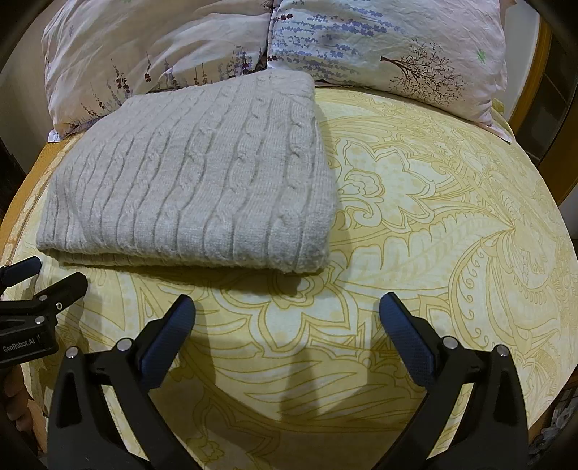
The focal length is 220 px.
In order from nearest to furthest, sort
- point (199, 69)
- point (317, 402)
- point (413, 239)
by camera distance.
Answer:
1. point (317, 402)
2. point (413, 239)
3. point (199, 69)

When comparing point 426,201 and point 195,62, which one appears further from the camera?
point 195,62

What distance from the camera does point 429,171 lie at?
6.66 inches

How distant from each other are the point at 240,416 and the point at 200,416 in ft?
0.063

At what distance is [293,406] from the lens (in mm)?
77

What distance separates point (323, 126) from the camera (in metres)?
0.202

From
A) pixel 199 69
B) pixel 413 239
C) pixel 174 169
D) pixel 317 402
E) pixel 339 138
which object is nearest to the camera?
pixel 317 402

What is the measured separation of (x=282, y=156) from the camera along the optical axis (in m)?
0.108

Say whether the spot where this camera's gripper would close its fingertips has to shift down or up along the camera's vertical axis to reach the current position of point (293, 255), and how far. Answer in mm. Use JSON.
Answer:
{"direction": "up", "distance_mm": 29}

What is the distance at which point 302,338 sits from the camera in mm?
99

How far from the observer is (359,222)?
137mm

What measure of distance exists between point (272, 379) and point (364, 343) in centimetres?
4.7

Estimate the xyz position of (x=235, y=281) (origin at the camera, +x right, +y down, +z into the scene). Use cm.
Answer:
(-2.7, 2.4, 11.5)

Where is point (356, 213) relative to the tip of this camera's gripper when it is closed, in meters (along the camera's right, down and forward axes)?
(0.045, -0.052, 0.013)

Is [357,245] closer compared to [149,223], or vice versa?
[149,223]

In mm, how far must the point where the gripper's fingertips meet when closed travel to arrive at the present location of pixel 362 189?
93

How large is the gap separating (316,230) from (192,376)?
89mm

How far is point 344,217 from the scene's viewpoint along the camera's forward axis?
13.9 cm

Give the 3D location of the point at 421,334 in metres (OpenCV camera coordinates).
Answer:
(0.051, 0.037, 0.067)

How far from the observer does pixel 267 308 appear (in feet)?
0.352

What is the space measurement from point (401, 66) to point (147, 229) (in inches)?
13.35

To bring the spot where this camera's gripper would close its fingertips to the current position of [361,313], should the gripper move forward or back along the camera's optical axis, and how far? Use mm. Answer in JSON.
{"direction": "back", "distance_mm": 24}

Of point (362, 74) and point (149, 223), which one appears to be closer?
point (149, 223)

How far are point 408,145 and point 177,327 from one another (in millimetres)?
241

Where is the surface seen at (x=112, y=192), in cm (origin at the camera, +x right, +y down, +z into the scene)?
(-10.1, -2.5, 9.8)

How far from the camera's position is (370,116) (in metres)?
0.217

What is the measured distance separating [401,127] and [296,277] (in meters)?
0.215
